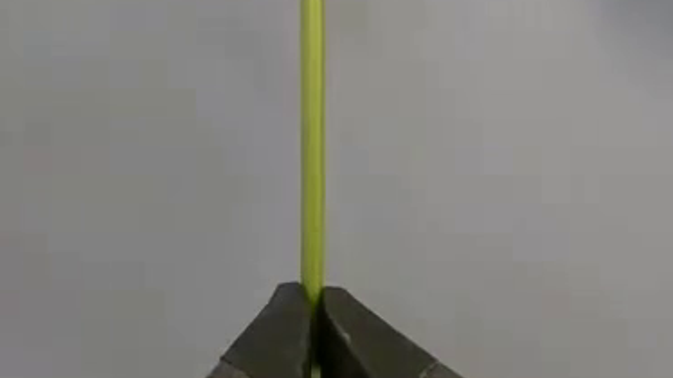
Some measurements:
<question>Please determine how far apart the surface at x=619, y=143 and the surface at x=358, y=38 are. Report lengths in inches. Roughly is fine.</question>
<answer>4 inches</answer>
<question>Work out which of the surface at x=62, y=49 and the surface at x=110, y=279 is closer to the camera.</question>
<answer>The surface at x=110, y=279</answer>
<question>The surface at x=62, y=49 and the surface at x=434, y=211: distance, in inches? Roughly is fine.</question>
<answer>6 inches</answer>
<question>How far is the surface at x=108, y=126 located from the surface at x=171, y=224, in inches? Roughly is fine.</question>
<answer>2 inches</answer>
<question>Give the depth of the surface at x=358, y=38 relative to the camera. Report lengths in inches. Roughly is fine.</question>
<answer>10 inches</answer>
<question>Compute the depth of the surface at x=434, y=211 in camera coordinates. Report lengths in inches. Roughly is fine.</question>
<answer>9 inches</answer>
<question>If I'm looking through this camera, how far away is the surface at x=619, y=143, in inches? Roughly is fine.</question>
<answer>9 inches</answer>
